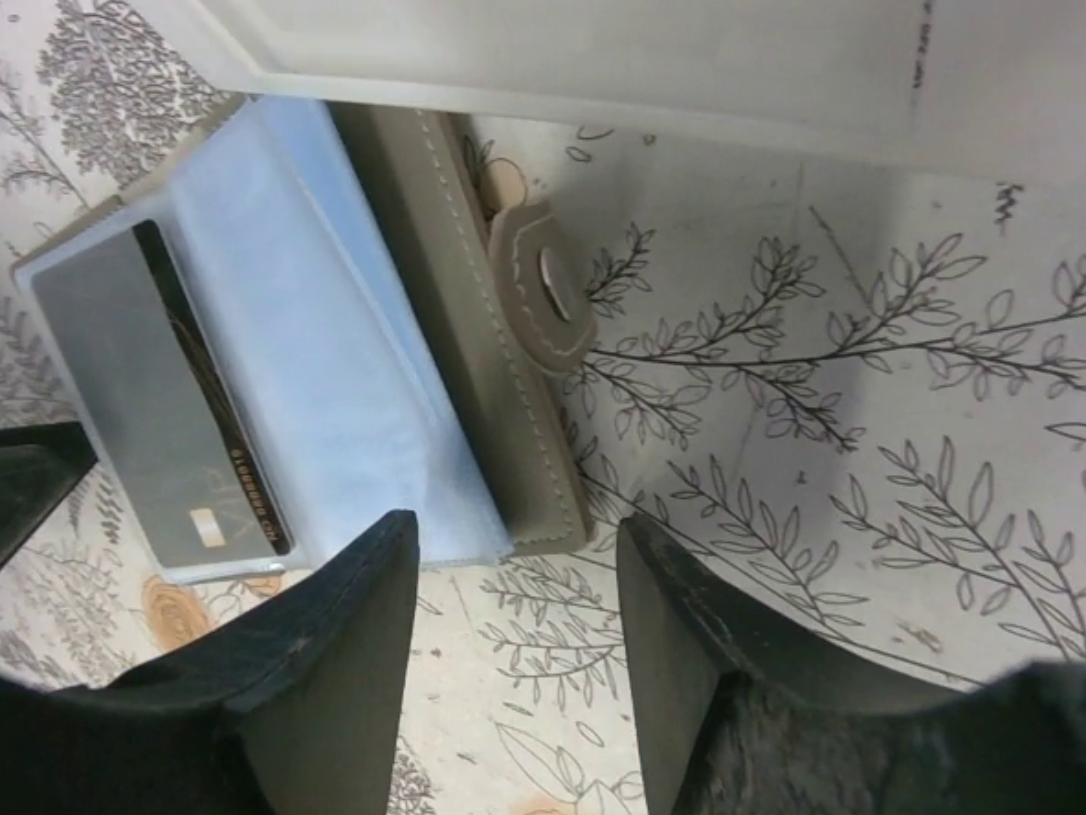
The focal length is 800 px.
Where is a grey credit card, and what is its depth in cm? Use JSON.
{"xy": [110, 296], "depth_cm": 19.0}
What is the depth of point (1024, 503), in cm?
11.4
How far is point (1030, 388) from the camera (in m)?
0.109
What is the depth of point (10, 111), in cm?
21.1
